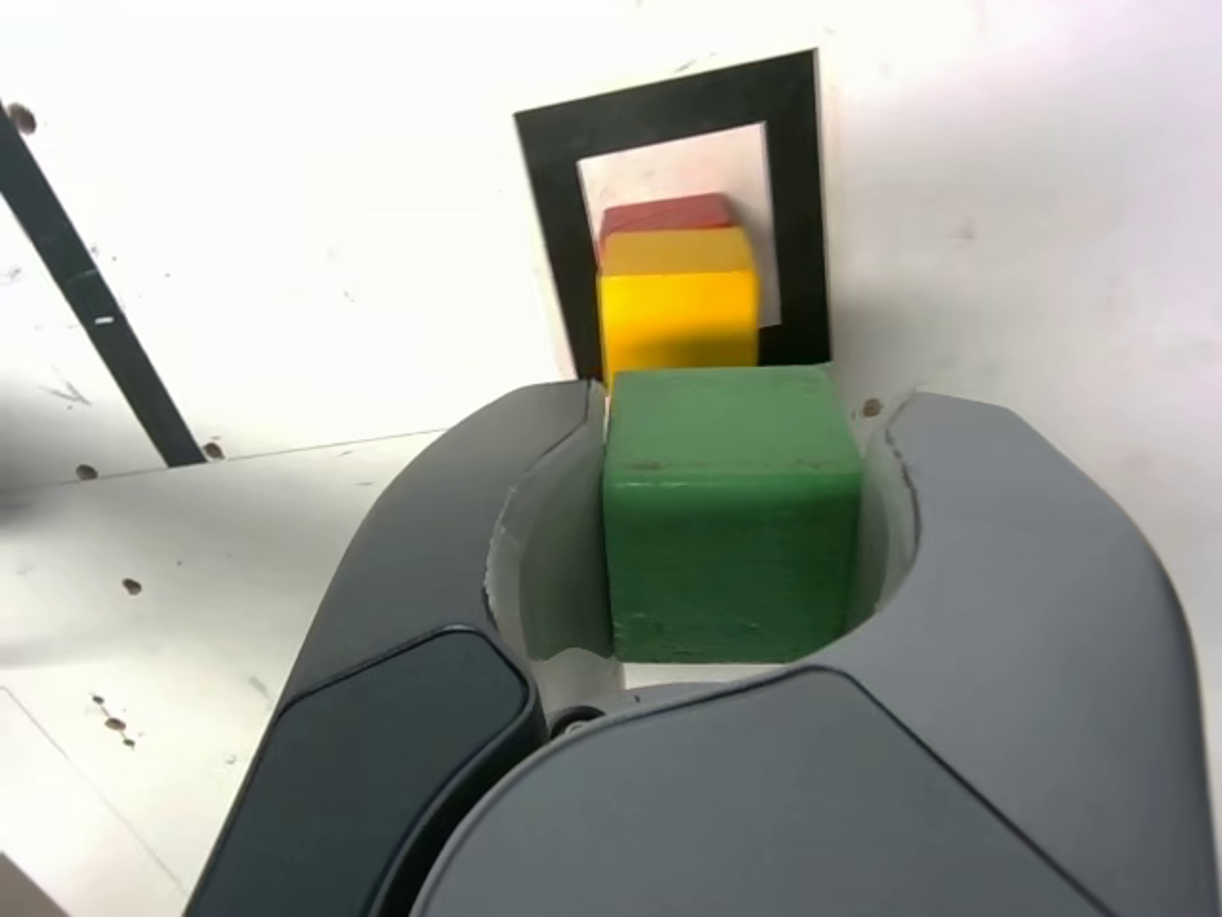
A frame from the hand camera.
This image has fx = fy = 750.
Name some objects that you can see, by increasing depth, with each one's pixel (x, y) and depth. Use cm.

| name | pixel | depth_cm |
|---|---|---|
| yellow cube | [686, 298] | 18.7 |
| red cube | [705, 211] | 23.6 |

